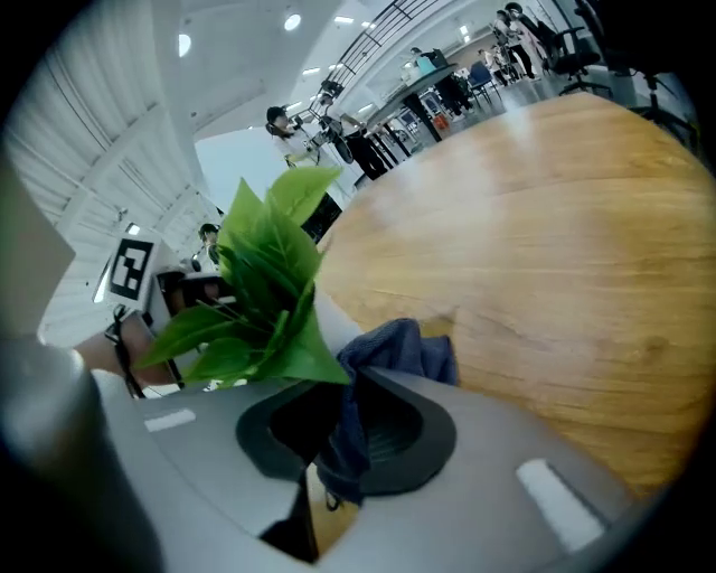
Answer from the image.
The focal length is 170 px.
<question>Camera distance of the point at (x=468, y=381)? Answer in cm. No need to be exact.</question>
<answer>10 cm</answer>
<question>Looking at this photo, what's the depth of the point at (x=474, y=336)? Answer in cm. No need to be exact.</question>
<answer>12 cm</answer>
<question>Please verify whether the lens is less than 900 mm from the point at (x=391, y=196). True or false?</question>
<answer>true</answer>
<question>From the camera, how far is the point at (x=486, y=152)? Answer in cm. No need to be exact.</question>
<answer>25 cm</answer>
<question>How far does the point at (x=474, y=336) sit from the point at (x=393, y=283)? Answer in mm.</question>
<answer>130 mm</answer>
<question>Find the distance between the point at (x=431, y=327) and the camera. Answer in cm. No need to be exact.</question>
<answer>15 cm</answer>
